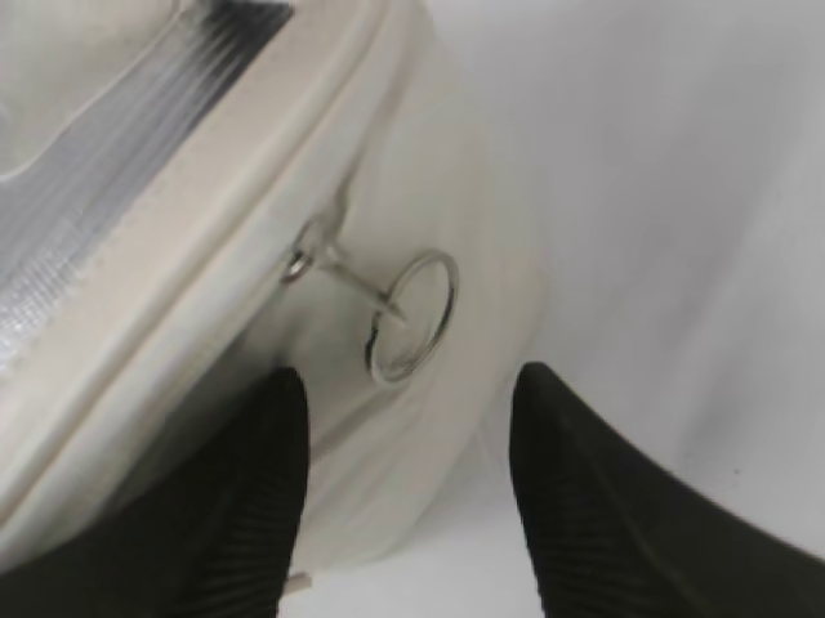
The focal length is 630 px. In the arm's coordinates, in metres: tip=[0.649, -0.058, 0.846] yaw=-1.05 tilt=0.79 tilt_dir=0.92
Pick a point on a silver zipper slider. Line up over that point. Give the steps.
Silver zipper slider: pixel (299, 267)
Spot straight below the gripper: (508, 439)
Error right in the image ≈ -0.008 m
Error up in the image ≈ 0.023 m
Image right, in the arm's axes = (cos(yaw), sin(yaw)) = (cos(-1.05), sin(-1.05)) = (0.498, -0.867)
Image up, in the arm's axes = (-sin(yaw), cos(yaw)) = (0.867, 0.498)
Move = error right × image right + error up × image up = -0.008 × (0.498, -0.867) + 0.023 × (0.867, 0.498) = (0.016, 0.018) m
Target = tip + move = (0.649, -0.058) + (0.016, 0.018) = (0.665, -0.040) m
Length of the move = √(0.016² + 0.018²) = 0.024 m
Already lined up (within 0.02 m)? 0.024 ≥ 0.02, so no
